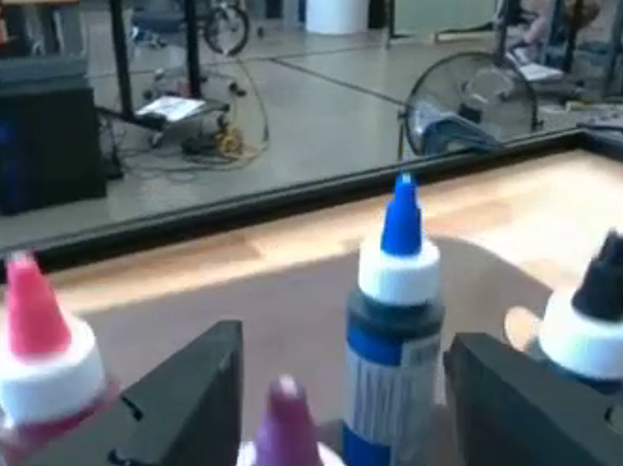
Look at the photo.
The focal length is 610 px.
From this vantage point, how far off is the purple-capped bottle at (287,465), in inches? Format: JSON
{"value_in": 6}
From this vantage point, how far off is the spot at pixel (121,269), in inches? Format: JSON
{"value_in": 16}
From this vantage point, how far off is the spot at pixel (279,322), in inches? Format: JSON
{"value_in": 14}
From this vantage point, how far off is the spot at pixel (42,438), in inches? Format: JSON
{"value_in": 6}
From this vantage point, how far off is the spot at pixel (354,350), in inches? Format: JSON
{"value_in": 9}
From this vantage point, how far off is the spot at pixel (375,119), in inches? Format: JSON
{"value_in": 134}
